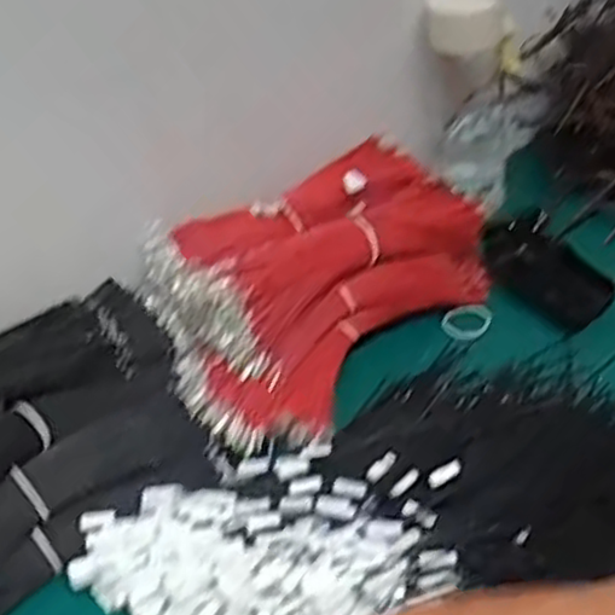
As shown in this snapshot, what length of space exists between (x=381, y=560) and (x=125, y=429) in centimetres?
20.2

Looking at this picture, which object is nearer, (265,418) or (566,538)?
(566,538)

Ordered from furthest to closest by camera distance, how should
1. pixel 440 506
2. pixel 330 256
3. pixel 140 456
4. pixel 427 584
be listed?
pixel 330 256
pixel 140 456
pixel 440 506
pixel 427 584

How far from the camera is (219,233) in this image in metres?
0.606

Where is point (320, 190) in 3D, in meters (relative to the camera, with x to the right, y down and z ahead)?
(0.010, -0.086, 0.627)

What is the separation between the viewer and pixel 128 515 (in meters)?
0.533

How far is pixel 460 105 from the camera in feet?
2.488

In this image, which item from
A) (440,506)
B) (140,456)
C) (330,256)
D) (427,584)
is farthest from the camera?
(330,256)

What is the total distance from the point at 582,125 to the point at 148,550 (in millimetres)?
488

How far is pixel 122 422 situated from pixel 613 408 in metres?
0.328

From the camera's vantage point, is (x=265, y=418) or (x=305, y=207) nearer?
(x=265, y=418)

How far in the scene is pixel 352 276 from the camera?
0.614 m

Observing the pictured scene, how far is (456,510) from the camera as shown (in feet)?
1.575

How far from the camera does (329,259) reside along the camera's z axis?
603 mm

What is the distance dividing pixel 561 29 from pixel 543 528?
44.9 cm

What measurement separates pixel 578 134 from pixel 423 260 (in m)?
0.199

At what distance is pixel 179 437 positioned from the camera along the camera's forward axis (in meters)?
0.556

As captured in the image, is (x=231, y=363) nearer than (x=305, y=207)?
Yes

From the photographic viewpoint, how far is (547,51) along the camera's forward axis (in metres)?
0.728

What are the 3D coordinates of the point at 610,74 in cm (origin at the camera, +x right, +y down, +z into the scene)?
(24.9, -19.1, 68.8)

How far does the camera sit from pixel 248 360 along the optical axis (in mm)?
568

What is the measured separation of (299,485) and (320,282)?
149mm

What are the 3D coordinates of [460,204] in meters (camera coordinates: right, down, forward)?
(0.120, -0.080, 0.658)
